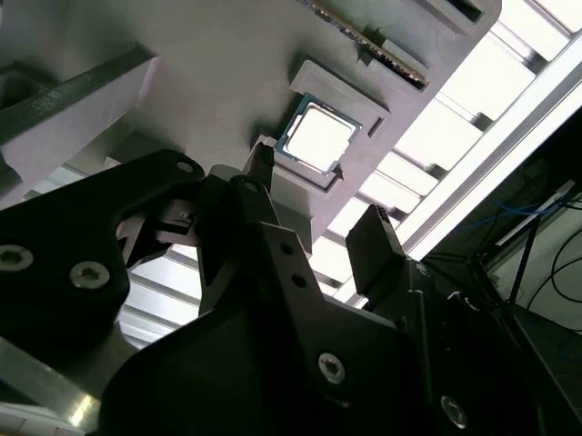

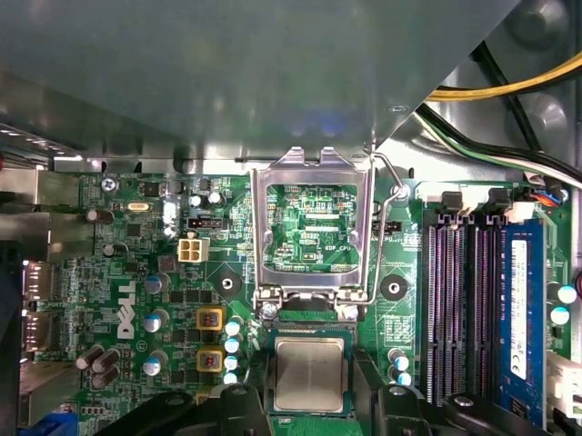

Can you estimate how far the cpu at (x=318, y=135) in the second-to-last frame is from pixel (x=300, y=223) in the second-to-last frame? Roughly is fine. 63 millimetres
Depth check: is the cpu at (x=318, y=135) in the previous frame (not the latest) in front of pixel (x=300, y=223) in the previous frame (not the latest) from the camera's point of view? yes
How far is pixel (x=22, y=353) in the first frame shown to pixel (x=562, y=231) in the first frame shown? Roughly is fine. 1411 millimetres
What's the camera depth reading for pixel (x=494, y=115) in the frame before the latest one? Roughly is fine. 217 millimetres
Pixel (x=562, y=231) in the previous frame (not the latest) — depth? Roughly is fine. 1134 millimetres
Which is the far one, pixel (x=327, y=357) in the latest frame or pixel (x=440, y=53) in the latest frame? pixel (x=327, y=357) in the latest frame
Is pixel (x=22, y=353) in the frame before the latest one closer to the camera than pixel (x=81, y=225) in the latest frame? yes
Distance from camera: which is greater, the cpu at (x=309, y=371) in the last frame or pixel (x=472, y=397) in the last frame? the cpu at (x=309, y=371) in the last frame
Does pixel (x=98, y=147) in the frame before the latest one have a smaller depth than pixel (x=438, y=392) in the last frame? no
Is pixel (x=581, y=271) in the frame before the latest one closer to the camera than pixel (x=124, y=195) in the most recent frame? no
